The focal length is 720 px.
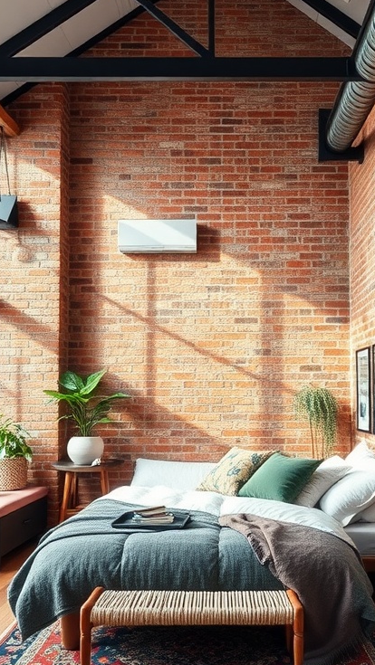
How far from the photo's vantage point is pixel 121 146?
6.33m

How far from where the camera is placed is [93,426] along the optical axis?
20.1 ft

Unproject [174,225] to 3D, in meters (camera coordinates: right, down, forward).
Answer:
(-0.11, -0.91, 6.11)

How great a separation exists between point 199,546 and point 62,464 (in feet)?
8.35

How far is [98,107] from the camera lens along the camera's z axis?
6375 mm

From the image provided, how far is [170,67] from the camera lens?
4.37 meters

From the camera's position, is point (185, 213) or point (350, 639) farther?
point (185, 213)

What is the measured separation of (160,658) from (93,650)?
1.12ft

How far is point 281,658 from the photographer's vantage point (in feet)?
10.7

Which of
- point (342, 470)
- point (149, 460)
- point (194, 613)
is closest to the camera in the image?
point (194, 613)

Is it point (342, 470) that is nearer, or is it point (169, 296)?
point (342, 470)

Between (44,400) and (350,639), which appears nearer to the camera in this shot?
(350,639)

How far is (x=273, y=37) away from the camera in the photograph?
20.5 feet

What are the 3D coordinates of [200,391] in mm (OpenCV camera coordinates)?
(112, 501, 6109)

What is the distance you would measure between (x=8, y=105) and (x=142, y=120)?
113cm

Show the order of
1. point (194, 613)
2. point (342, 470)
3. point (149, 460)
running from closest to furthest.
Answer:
point (194, 613)
point (342, 470)
point (149, 460)

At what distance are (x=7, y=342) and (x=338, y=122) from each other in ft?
10.4

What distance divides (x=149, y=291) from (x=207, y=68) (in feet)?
7.49

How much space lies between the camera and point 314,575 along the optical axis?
3192 millimetres

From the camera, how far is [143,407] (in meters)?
6.13

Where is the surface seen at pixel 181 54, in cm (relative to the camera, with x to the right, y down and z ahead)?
(-5, -244, 632)

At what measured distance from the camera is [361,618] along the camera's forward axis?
10.5ft

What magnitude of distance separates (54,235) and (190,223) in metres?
1.14
